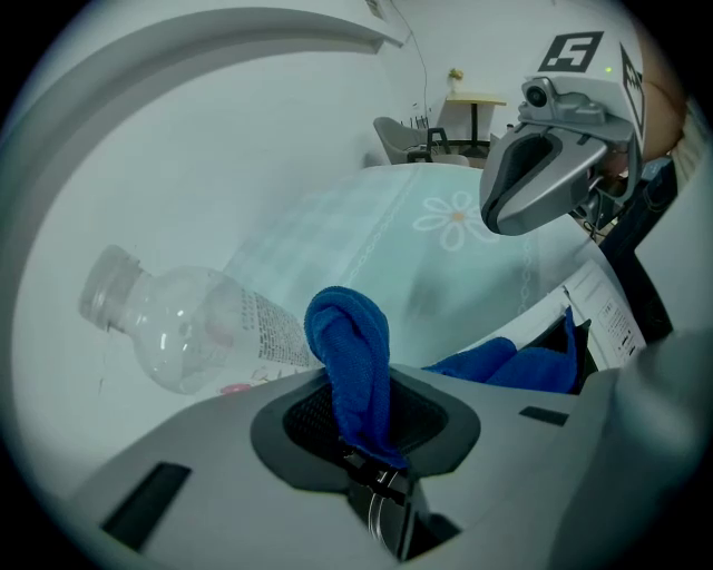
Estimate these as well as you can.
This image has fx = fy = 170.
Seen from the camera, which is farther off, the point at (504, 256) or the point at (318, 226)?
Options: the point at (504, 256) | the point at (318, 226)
the point at (318, 226)
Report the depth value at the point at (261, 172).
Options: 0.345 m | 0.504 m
0.504 m
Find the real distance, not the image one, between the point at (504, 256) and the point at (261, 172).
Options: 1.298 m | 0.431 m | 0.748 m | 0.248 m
0.748 m
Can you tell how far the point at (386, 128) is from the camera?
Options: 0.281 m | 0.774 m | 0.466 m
0.774 m
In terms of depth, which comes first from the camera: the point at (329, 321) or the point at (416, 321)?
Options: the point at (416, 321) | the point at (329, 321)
the point at (329, 321)
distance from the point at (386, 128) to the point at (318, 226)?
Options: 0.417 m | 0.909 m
0.909 m
